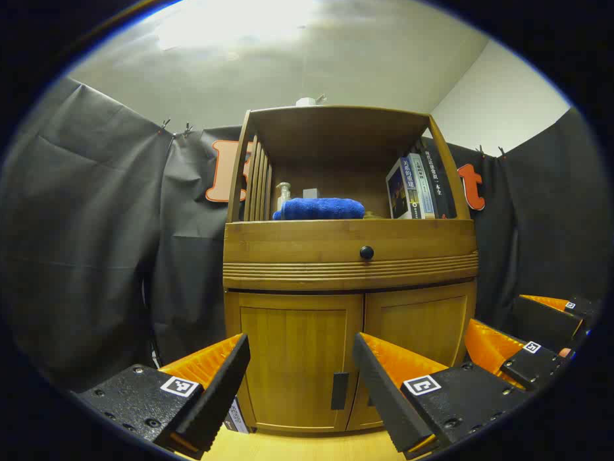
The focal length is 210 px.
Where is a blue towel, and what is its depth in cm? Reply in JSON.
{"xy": [320, 209], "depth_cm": 41.5}
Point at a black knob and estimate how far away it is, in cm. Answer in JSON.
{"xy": [366, 252], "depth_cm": 35.0}
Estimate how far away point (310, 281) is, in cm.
36.3
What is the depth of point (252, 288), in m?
0.373
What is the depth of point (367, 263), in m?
0.360
